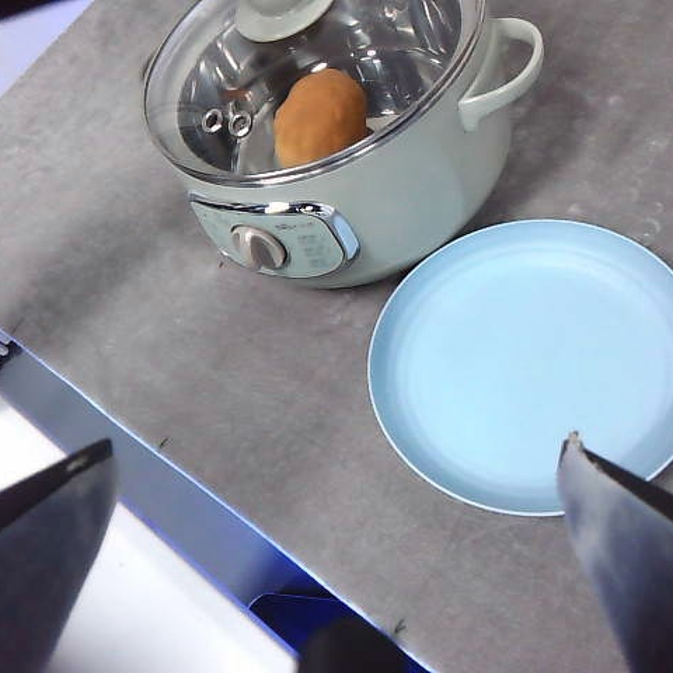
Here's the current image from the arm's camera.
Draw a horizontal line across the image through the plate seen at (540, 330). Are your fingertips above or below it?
below
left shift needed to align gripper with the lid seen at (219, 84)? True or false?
true
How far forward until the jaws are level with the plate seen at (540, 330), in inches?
11 in
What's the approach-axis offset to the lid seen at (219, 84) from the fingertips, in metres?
0.41 m
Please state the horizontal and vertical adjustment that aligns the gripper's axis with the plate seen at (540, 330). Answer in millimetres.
131 mm right and 74 mm down
